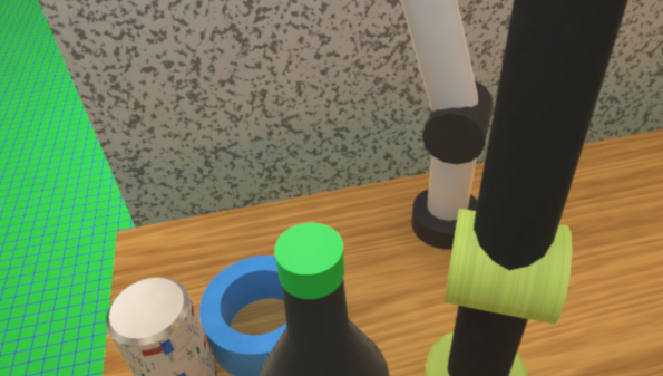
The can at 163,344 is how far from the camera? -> 0.422 m
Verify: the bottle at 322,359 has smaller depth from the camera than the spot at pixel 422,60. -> yep
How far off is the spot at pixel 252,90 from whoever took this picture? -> 0.706 m
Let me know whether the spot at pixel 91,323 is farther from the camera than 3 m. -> nope
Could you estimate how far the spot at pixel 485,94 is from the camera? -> 0.540 m
